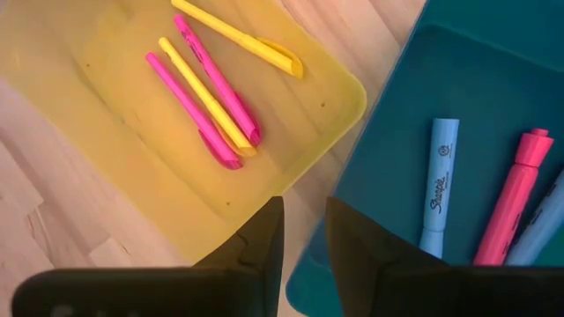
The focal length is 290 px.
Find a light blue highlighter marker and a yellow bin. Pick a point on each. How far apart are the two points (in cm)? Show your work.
Light blue highlighter marker: pixel (445, 126), depth ≈ 22.6 cm
Yellow bin: pixel (77, 43), depth ≈ 28.7 cm
Difference across the image ≈ 35.0 cm
Depth difference = 28.7 - 22.6 = 6.1 cm
Distance = √(difference across the image² + depth difference²) = √(35.0² + 6.1²) = 35.5 cm
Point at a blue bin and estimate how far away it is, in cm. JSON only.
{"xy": [477, 74], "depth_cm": 22.8}
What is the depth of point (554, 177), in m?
0.23
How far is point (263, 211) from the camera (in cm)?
8.9
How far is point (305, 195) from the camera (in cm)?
27.1
